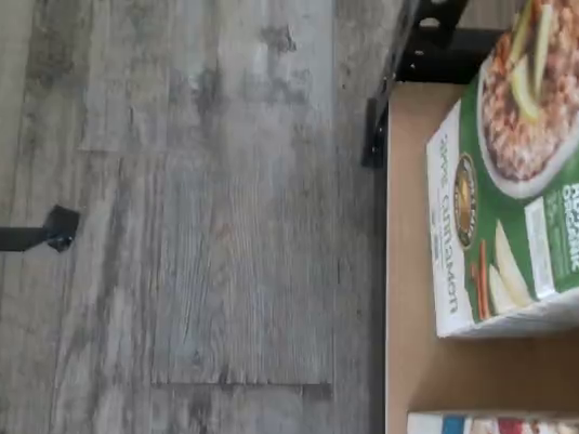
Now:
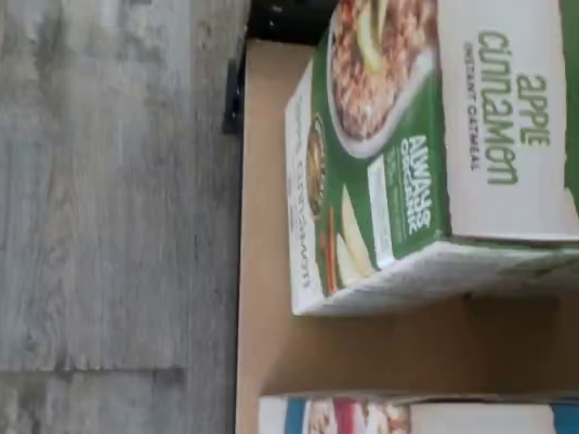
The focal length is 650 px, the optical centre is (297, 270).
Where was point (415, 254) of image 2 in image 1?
[576, 289]
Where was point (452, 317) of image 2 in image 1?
out of view
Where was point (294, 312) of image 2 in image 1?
[439, 335]
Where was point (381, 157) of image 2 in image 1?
[540, 199]
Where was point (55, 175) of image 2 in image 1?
[216, 209]
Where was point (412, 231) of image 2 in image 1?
[576, 268]
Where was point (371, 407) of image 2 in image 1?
[541, 426]
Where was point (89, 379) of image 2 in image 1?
[247, 392]
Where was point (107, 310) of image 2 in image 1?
[262, 329]
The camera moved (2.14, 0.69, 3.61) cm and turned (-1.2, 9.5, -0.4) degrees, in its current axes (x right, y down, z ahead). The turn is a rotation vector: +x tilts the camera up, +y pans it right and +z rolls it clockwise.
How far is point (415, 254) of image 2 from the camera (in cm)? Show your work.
Match in image 1: (576, 289)
Lens distortion: small
With the camera's turn undone = (576, 289) rotated by (1.2, -9.5, 0.4) degrees = (456, 276)
Disparity in x = 456 - 415 = 41 px
Pixels from centre = 456 - 297 = 159 px
Depth = (focal length · move right - pixels from centre · move ahead) / disparity = (650 · 2.14 - 159 · 3.61) / 41 = (1391 - 573.99) / 41 = 817.01 / 41 = 19.9 cm
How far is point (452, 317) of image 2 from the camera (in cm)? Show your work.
Match in image 1: out of view, so can't triangulate
Depth ≈ 39.5 cm
